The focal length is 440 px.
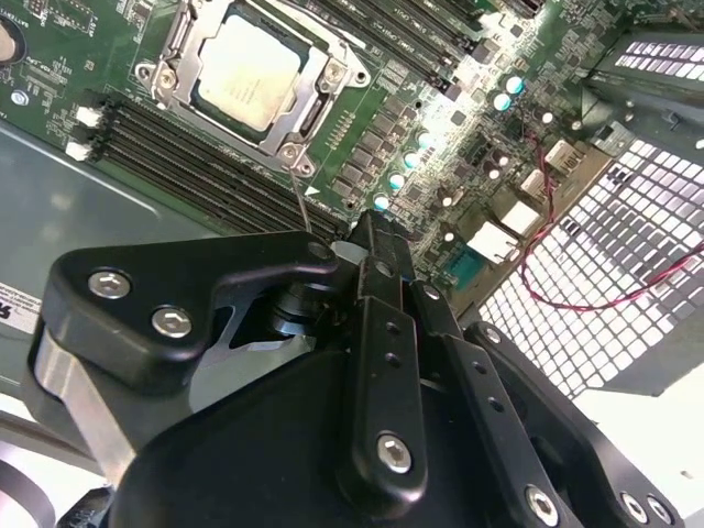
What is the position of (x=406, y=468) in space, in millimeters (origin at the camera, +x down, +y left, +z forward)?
(29, -8, 62)

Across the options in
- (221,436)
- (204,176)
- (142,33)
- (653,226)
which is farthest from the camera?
(204,176)

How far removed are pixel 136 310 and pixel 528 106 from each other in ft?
0.710

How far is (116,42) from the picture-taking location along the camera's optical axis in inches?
8.37

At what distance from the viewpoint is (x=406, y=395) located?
0.075 metres

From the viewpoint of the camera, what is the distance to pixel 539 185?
22.7 cm

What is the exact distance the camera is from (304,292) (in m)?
0.106

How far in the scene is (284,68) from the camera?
0.689 feet

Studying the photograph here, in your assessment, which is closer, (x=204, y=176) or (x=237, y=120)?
(x=237, y=120)

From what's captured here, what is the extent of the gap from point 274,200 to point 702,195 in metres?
0.195

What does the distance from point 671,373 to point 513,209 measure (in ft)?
0.360

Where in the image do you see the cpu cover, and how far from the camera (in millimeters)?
[331, 80], 215 millimeters

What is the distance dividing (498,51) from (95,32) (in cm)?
19.7

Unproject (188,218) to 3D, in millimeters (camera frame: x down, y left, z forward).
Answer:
(-26, 95, 257)

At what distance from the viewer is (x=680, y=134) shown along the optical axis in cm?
17.2

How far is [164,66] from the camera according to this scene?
8.38 inches

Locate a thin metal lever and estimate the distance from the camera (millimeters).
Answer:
[297, 196], 245 millimeters

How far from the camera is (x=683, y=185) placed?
0.160 metres

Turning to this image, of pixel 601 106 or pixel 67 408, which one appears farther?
pixel 601 106
